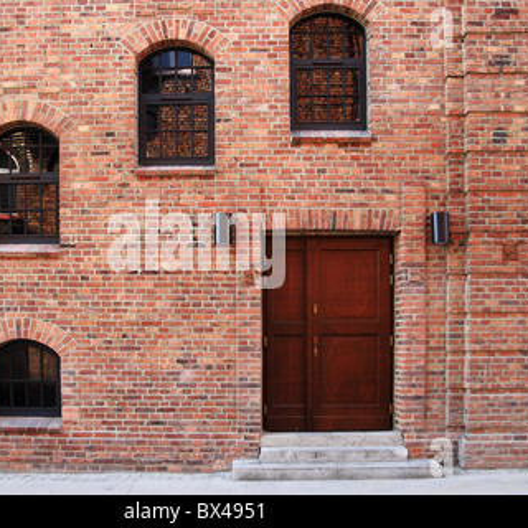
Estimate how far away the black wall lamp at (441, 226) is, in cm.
605.9
